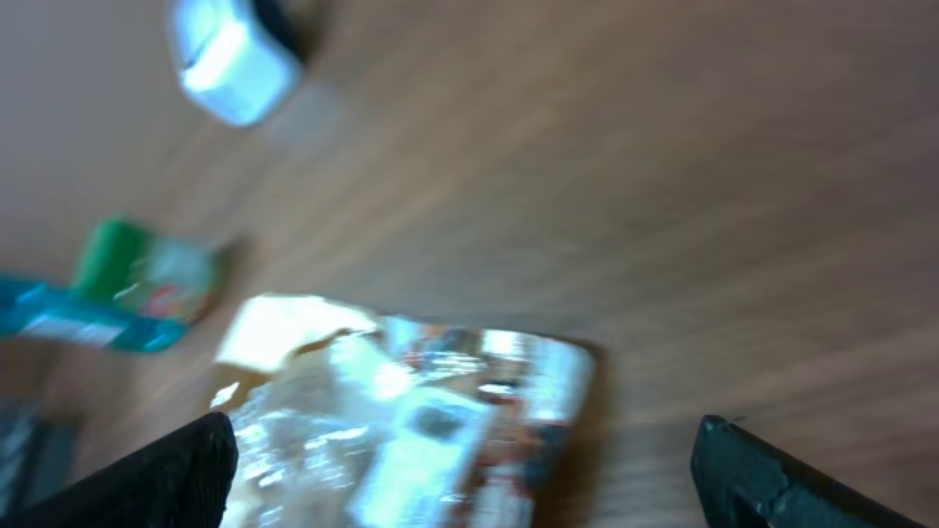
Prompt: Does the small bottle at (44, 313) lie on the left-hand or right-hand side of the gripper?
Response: left

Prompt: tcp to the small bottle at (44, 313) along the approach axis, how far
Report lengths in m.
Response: 0.238 m

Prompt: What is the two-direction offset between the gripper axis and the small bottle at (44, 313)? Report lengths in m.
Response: left by 0.324 m, down by 0.113 m

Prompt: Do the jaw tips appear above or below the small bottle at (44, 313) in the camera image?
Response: below

